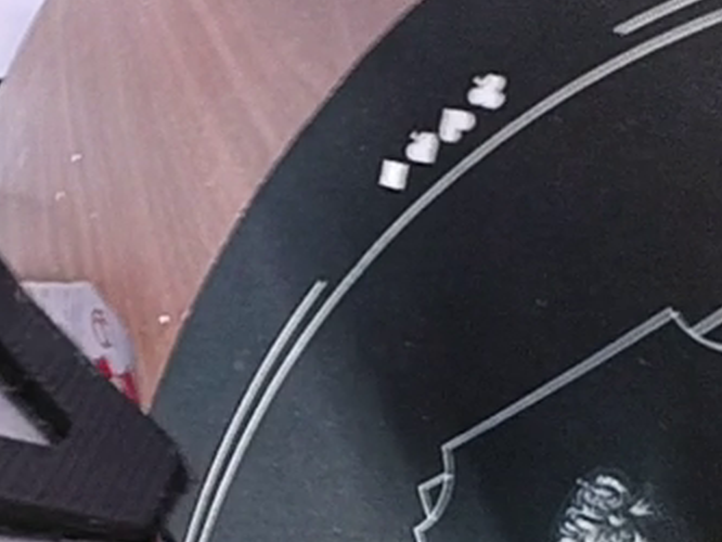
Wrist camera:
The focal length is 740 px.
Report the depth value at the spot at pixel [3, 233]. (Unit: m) Roughly 0.421 metres from the viewpoint.
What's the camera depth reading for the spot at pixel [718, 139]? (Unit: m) The camera is 0.126 metres from the spot at pixel [718, 139].
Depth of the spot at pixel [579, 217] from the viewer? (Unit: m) 0.144 metres from the camera.
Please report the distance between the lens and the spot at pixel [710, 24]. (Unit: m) I'd say 0.130 metres.
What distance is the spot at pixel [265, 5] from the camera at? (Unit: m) Somewhere near 0.250 metres.
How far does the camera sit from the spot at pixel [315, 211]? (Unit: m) The camera is 0.203 metres from the spot at pixel [315, 211].
